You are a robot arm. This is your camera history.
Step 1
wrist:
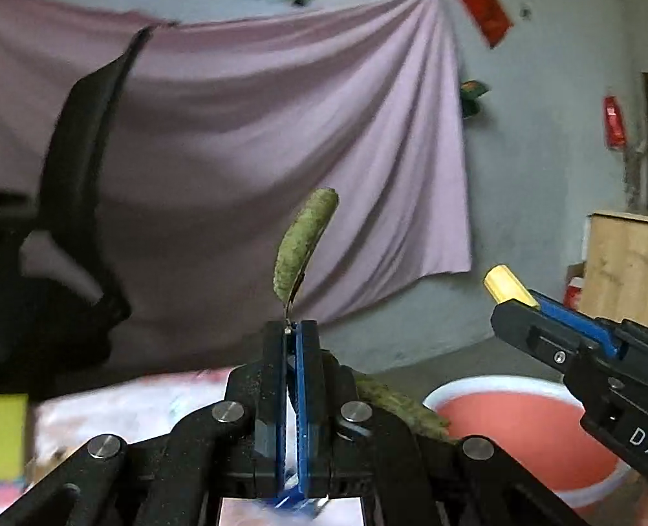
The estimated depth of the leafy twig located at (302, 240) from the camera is 15 cm.
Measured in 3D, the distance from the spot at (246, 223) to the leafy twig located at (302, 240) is 97 cm.
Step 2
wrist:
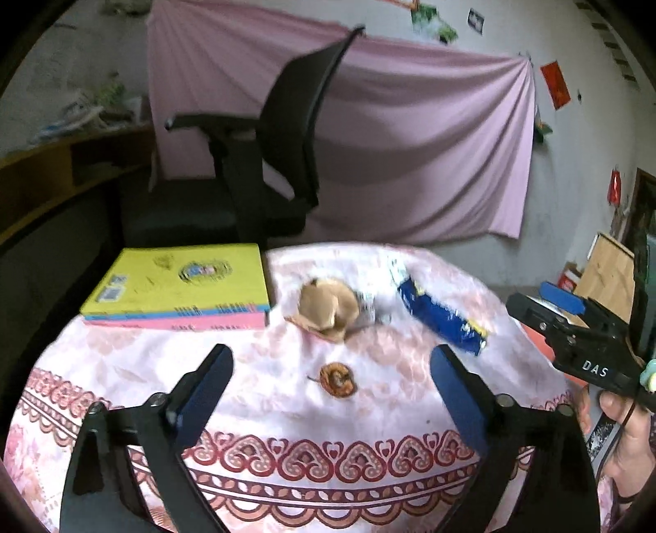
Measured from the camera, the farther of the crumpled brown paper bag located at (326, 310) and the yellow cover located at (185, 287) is the yellow cover.
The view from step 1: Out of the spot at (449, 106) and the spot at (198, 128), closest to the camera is the spot at (198, 128).
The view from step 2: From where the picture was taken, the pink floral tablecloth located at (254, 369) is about 17 cm away.
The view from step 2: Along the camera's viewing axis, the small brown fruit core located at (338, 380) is 17 cm out.
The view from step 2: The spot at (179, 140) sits 69 cm from the camera.
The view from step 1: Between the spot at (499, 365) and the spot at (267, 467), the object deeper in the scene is the spot at (499, 365).
